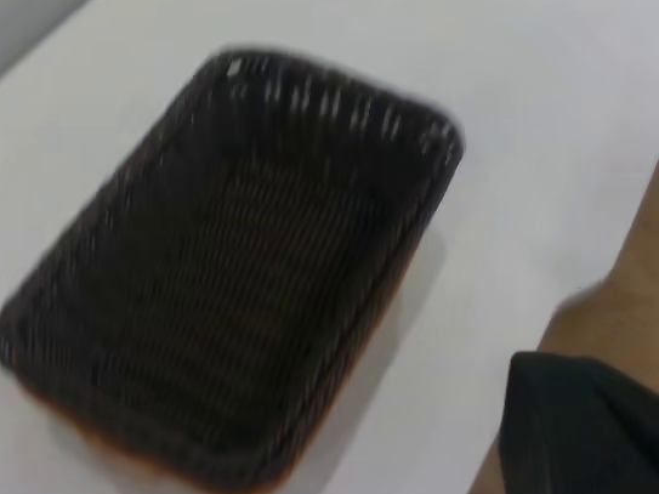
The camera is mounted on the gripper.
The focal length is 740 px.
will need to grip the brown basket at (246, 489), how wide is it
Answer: 223 mm
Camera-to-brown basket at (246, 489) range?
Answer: 407 mm
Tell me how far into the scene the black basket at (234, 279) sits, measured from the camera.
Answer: 584 mm
